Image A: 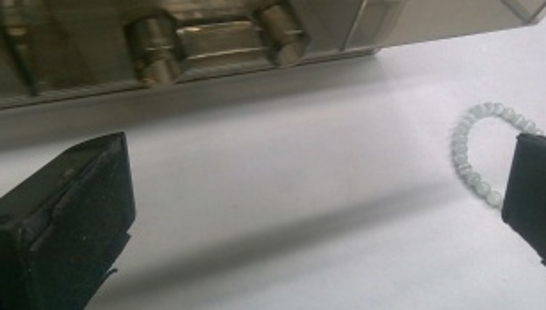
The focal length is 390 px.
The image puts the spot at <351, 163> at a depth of 165 mm.
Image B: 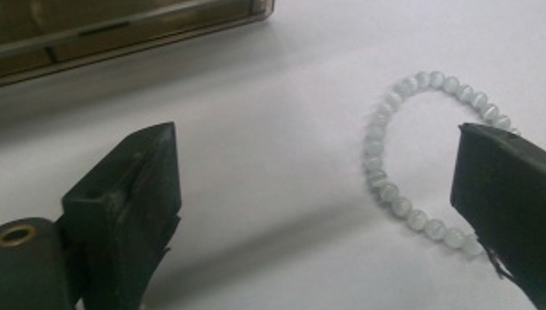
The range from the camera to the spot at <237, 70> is 140 mm.
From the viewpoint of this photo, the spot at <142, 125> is 125 mm away.
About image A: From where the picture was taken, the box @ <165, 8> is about 70 mm away.
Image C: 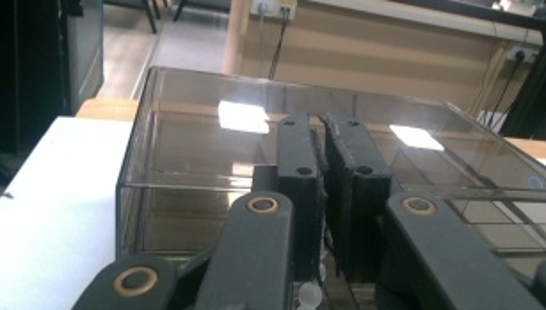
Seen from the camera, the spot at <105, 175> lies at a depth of 311 mm.
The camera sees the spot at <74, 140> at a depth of 346 mm.
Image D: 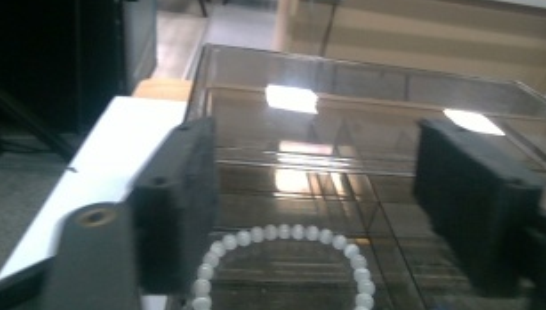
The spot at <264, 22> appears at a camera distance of 2926 mm.
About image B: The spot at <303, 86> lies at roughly 139 mm from the camera.
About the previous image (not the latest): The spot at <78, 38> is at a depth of 1330 mm.
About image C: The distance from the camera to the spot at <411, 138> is 243 mm.
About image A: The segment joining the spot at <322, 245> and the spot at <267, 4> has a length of 92 mm.
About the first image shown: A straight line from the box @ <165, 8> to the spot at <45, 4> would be 19 mm long.
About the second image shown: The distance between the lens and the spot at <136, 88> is 132 mm.
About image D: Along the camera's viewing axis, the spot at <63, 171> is 1362 mm out.
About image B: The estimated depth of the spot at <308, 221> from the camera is 113 mm.
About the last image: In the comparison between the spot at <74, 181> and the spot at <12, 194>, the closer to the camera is the spot at <74, 181>.
